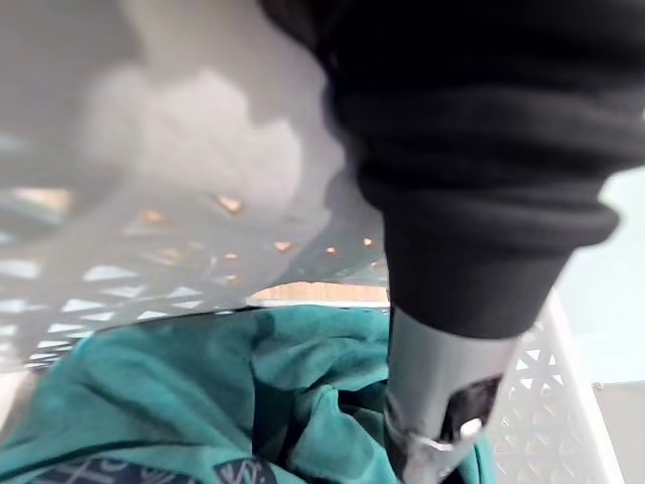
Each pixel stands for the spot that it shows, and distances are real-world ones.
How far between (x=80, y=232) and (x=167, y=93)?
4.3 centimetres

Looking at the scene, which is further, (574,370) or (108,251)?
(574,370)

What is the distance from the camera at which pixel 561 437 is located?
0.135 m

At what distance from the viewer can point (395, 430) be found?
0.092 metres

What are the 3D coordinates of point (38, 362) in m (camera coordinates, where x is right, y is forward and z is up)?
(-0.128, 0.133, -0.048)

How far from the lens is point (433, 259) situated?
0.199ft

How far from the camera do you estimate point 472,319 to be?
6.5 cm

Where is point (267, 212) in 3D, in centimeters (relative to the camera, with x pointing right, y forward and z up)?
(-1.4, 7.1, 0.9)

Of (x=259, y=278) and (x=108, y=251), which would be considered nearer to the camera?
(x=108, y=251)

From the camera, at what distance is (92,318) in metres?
0.113

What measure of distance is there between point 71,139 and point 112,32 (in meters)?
0.020

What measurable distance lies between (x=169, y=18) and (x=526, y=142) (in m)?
0.047

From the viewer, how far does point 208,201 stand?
63 millimetres

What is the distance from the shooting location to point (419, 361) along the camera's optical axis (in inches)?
2.98

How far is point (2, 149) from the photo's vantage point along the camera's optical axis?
0.143 ft

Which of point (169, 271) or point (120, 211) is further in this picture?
point (169, 271)

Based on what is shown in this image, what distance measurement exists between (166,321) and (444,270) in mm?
111

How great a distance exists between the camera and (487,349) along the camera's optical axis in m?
0.071

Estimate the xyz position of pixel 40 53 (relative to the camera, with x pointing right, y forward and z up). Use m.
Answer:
(-0.033, 0.034, 0.023)

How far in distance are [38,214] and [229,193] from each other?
0.035m

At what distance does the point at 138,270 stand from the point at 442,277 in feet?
0.269

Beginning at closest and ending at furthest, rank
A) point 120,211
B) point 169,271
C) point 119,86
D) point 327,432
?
point 119,86 → point 120,211 → point 169,271 → point 327,432

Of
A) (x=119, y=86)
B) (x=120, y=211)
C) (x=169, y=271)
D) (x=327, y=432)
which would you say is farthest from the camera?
(x=327, y=432)
